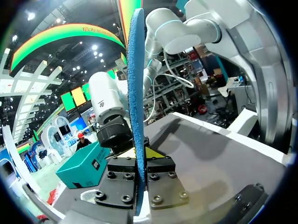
The insole at <135, 89> and pixel <91, 166>: which of them is farther from the lens?
=> pixel <91, 166>
Give an estimate of the distance between pixel <172, 109> and the insole at <135, 89>. [cm]
=> 247
In this picture, how far from the camera is pixel <205, 157> in cm?
=> 27
How far back from the lens is pixel <85, 74> in cm?
=> 598
Please tell me the depth of pixel <211, 127> as seen from the camera. [cm]
=> 40
Estimate depth: pixel <192, 109>. [cm]
=> 250
How far is pixel <109, 123> from where the picture was taken in cm?
=> 24
